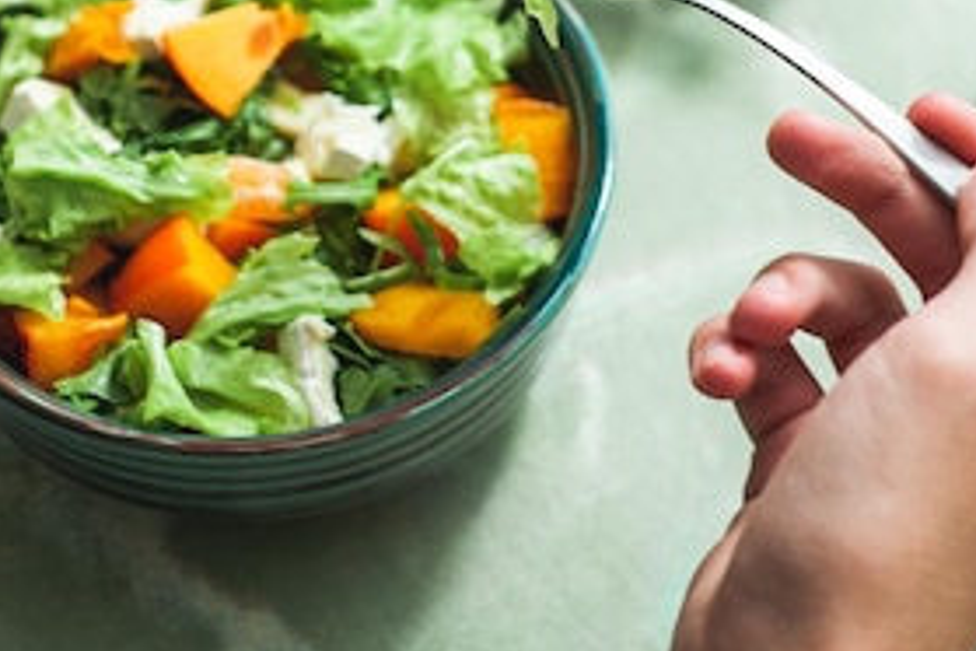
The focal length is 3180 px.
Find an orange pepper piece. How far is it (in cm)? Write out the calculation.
Pixel: (428, 320)
Opposite edges: (351, 320), (494, 323)
Span in pixels = sqrt((494 - 351)**2 + (323 - 320)**2) = 143 px
Actual span ~ 3.2 cm
Distance from the camera = focal length * actual span / span in pixels = 3180 * 3.2 / 143 = 71.2 cm
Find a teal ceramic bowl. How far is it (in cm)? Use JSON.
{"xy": [302, 453], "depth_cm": 68.3}
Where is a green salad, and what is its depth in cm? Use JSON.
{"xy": [250, 169], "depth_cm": 74.6}
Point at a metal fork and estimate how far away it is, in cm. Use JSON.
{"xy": [939, 166], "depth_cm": 71.1}
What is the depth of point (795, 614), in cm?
65.4
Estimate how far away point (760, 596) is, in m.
0.660
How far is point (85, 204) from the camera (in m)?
0.731
